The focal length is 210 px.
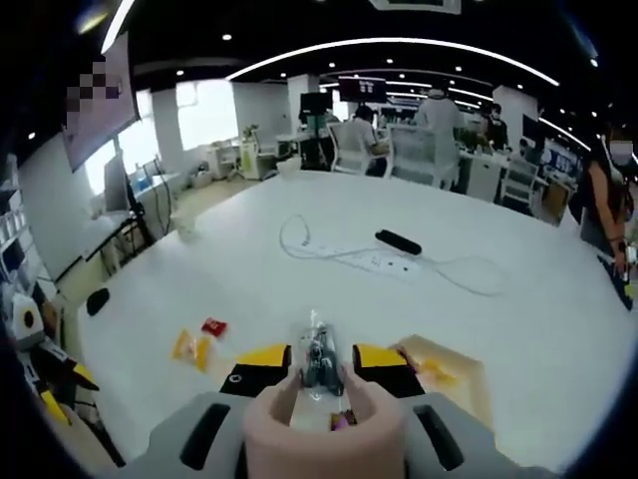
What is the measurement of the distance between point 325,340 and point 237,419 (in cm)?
9.3

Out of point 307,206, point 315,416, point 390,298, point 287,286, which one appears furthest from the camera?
point 307,206

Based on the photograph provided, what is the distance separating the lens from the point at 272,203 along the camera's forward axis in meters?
0.721

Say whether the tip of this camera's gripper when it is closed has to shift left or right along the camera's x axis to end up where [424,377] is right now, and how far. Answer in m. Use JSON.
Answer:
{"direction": "right", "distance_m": 0.117}

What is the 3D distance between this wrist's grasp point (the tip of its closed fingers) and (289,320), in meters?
0.207

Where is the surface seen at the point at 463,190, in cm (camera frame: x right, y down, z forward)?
(173.9, -70.4, 213.0)

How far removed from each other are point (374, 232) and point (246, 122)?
5787 millimetres

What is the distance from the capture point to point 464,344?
0.795 ft

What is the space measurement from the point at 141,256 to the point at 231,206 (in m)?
0.389

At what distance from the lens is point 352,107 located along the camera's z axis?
15.317ft

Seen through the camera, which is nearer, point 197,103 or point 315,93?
point 315,93

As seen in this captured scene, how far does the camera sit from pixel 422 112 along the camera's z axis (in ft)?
5.499

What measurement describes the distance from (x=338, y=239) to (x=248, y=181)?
3.914 metres

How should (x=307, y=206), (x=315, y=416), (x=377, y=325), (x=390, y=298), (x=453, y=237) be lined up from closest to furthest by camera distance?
(x=315, y=416) < (x=377, y=325) < (x=390, y=298) < (x=453, y=237) < (x=307, y=206)

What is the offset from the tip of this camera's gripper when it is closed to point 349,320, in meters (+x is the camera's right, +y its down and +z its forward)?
(0.030, 0.058, 0.183)

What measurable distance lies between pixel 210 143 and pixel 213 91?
142.9 centimetres

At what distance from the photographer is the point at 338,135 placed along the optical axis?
1.911m

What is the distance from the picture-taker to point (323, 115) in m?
3.416

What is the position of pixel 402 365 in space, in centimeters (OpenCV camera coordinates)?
(3.5, 5.3, 7.8)

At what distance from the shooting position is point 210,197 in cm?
331.3

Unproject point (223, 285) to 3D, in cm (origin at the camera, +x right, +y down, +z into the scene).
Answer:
(-19.6, 7.7, 38.5)

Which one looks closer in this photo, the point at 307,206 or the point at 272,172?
the point at 307,206

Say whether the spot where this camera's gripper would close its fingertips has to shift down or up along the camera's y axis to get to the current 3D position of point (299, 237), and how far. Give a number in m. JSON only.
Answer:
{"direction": "up", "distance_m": 0.080}

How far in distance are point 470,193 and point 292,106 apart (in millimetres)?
5418

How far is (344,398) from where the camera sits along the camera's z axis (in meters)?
0.206

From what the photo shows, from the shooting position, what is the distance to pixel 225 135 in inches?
174.00

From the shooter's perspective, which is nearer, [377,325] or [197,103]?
[377,325]
